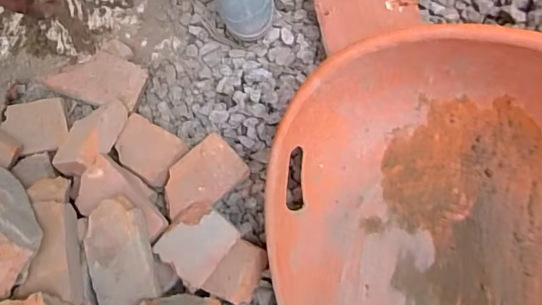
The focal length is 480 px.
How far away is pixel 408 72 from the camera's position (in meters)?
0.677

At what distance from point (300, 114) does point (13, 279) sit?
41.2 centimetres

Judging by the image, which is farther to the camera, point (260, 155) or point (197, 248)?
point (260, 155)

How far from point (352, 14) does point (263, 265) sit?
0.407 metres

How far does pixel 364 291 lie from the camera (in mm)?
653

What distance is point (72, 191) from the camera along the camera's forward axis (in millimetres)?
732

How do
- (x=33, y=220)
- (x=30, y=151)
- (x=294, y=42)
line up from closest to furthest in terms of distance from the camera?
(x=33, y=220)
(x=30, y=151)
(x=294, y=42)

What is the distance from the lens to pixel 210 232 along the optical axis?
687 mm

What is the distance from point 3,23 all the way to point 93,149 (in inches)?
13.60

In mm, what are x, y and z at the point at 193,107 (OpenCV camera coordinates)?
(-140, -80, 843)

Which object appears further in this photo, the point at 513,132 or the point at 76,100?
the point at 76,100

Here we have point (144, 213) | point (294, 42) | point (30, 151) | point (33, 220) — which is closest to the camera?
point (33, 220)

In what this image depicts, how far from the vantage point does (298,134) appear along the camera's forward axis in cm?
65.7

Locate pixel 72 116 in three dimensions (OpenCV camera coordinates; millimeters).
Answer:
(-354, -63, 806)

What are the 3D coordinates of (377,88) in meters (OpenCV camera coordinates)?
(0.140, -0.089, 0.693)

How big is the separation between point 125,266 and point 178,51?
40.9 centimetres

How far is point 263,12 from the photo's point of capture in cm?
82.4

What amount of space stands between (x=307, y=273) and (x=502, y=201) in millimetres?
257

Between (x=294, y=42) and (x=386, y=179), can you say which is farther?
(x=294, y=42)

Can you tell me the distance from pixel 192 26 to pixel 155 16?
77 millimetres

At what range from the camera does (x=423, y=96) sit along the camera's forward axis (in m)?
0.710

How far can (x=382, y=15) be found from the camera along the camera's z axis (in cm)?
77.3

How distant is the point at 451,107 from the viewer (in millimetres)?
707
